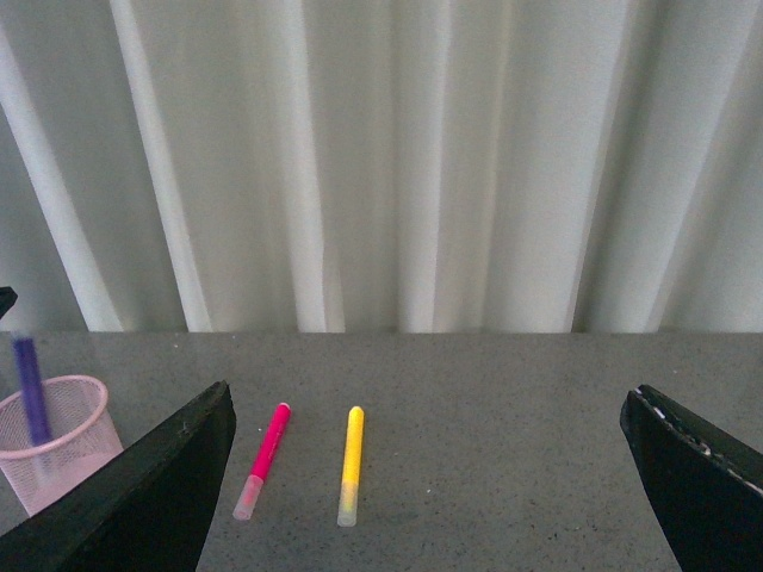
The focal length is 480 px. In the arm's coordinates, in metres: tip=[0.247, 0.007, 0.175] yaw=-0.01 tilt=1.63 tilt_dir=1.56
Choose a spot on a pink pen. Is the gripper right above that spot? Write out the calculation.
Pink pen: at (258, 476)
Where the gripper would land: below the picture
Error right in the picture ≈ -0.130 m
Error up in the picture ≈ 0.230 m
Picture right, in the arm's axes = (cos(yaw), sin(yaw)) = (cos(-0.01), sin(-0.01)) = (1.000, -0.010)
Picture up, in the arm's axes = (-sin(yaw), cos(yaw)) = (0.010, 1.000)
Move = error right × picture right + error up × picture up = -0.130 × (1.000, -0.010) + 0.230 × (0.010, 1.000) = (-0.128, 0.231) m
New position = tip + move = (0.247, 0.007) + (-0.128, 0.231) = (0.119, 0.238) m
Distance to move = √((-0.128)² + 0.231²) = 0.264 m
Lined up (within 0.02 m)? 0.264 ≥ 0.02, so no
